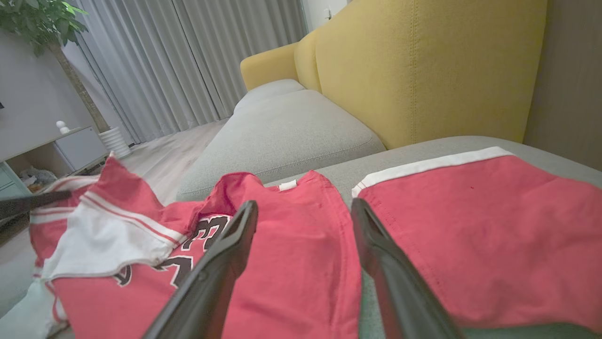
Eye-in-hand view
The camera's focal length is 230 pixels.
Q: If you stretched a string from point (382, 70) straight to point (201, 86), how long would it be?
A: 3.3m
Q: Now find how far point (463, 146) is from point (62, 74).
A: 3.9m
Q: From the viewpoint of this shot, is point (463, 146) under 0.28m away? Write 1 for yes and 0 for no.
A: 0
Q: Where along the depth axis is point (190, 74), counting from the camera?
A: 3.1m
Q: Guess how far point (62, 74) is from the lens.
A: 2.5m
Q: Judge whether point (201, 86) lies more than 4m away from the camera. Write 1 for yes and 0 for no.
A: 0
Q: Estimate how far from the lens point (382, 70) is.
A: 0.5m
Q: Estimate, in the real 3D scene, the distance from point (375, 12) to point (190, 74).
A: 3.3m
